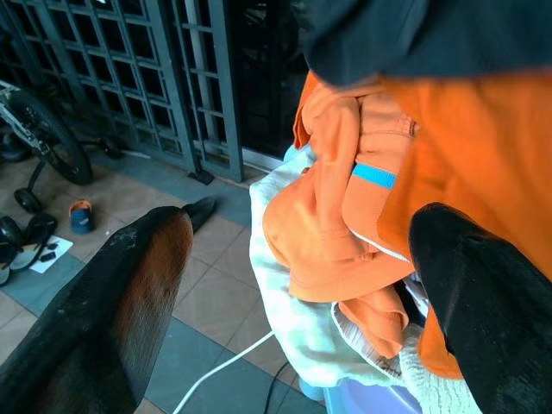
Q: The orange garment at (388,208) is how far from the camera? If something is missing from the image, reply "unknown".
A: The depth is 17.1cm.
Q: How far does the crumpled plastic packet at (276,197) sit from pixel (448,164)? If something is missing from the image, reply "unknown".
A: unknown
Q: Depth reading at pixel (387,299)?
A: 21.5cm.
